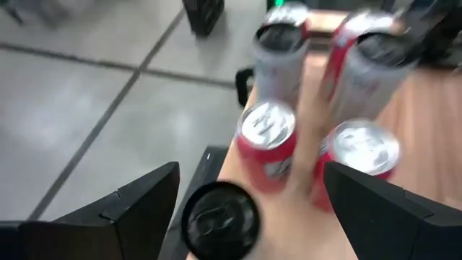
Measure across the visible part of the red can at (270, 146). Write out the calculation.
Actual span ≈ 5.7 cm
Edges: (235, 140), (293, 151)
Span in the image = sqrt((293 - 235)^2 + (151 - 140)^2) = 59 px
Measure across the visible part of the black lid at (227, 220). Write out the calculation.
Actual span ≈ 5.1 cm
Edges: (181, 220), (259, 220)
Span in the image = 259 - 181 = 78 px
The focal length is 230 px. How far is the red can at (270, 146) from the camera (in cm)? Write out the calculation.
Depth = focal length * actual span / span in the image = 230 * 5.7 / 59 = 22.2 cm
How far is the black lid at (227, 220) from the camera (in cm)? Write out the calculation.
Depth = focal length * actual span / span in the image = 230 * 5.1 / 78 = 15.0 cm
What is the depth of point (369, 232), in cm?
7.7
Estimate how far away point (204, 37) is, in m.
2.16
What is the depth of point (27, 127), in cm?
186.4
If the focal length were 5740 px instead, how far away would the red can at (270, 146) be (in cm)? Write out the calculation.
Depth = focal length * actual span / span in the image = 5740 * 5.7 / 59 = 554.5 cm
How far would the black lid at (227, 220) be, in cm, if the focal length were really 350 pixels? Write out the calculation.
Depth = focal length * actual span / span in the image = 350 * 5.1 / 78 = 22.9 cm
